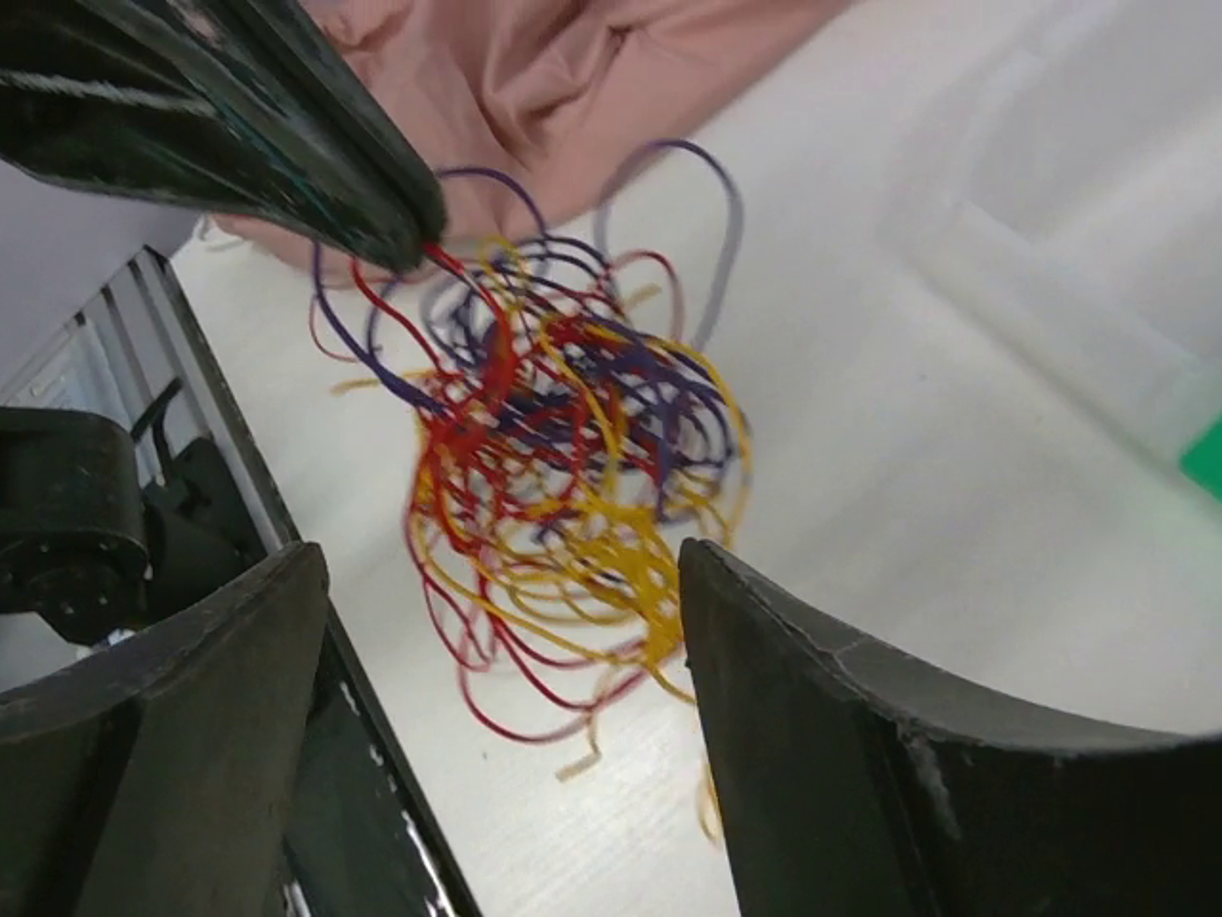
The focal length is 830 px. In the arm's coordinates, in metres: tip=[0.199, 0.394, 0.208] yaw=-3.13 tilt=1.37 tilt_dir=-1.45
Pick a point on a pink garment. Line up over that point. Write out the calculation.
Pink garment: pixel (524, 86)
Where the gripper would land: (740, 713)
Offset right in the image ~ -0.063 m
Offset up in the image ~ 0.318 m
Image right, in the arm's axes = (cos(yaw), sin(yaw)) = (cos(-3.13), sin(-3.13)) = (-1.000, -0.012)
Image up, in the arm's axes = (-sin(yaw), cos(yaw)) = (0.012, -1.000)
Move = offset right * image right + offset up * image up = -0.063 * (-1.000, -0.012) + 0.318 * (0.012, -1.000) = (0.067, -0.317) m
Target = tip + move = (0.199, 0.394) + (0.067, -0.317) = (0.266, 0.077) m
Distance to move = sqrt(0.067**2 + (-0.317)**2) = 0.324 m
Lined up to begin with (within 0.02 m)? 0.324 >= 0.02, so no
